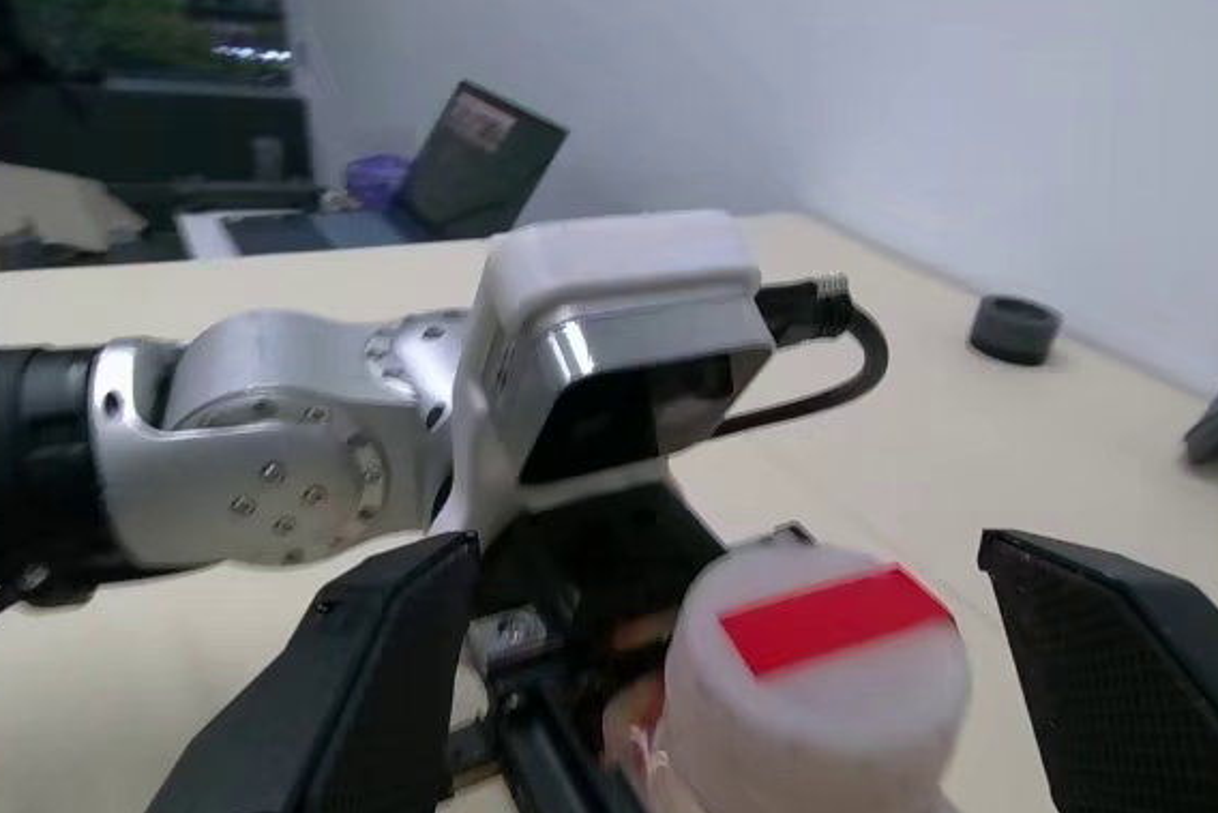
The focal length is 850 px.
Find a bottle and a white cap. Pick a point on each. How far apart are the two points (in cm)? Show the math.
Bottle: pixel (788, 749), depth: about 9.8 cm
White cap: pixel (815, 663), depth: about 10.2 cm
Gap across the image: about 1.0 cm
Depth gap = 10.2 - 9.8 = 0.4 cm
Distance = sqrt(gap across the image^2 + depth gap^2) = sqrt(1.0^2 + 0.4^2) = 1.1 cm
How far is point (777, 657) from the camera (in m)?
0.103
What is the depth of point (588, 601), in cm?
15.9
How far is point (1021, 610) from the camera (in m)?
0.095
